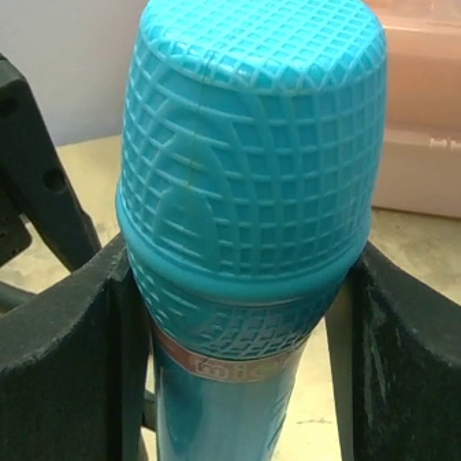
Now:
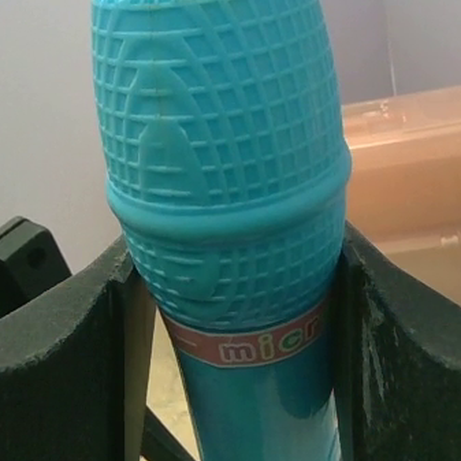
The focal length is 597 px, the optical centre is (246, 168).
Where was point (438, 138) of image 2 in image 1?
[460, 39]
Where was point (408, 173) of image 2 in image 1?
[419, 66]
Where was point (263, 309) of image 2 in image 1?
moved
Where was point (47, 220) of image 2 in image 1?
[37, 19]
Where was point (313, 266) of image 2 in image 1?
moved
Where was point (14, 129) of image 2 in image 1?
out of view
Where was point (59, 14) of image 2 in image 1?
out of view
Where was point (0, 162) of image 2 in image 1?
out of view
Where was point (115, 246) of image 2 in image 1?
on the gripper
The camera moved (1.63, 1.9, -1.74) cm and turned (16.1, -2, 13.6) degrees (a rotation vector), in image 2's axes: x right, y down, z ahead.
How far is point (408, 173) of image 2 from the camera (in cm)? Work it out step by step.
Match in image 1: (419, 66)
Lens distortion: small
Without the rotation = (419, 66) rotated by (-16.1, 2, -13.6) degrees = (430, 193)
Parallax in x = 430 - 408 = 22 px
Pixels from centre = 430 - 246 = 184 px
Depth = (focal length * move right - pixels from centre * move ahead) / parallax = (597 * 1.63 - 184 * (-1.74)) / 22 = (973.11 - (-320.16)) / 22 = 1293.27 / 22 = 58.8 cm
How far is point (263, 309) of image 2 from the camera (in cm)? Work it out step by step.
Match in image 1: it moved, so can't triangulate
Depth: about 10.4 cm
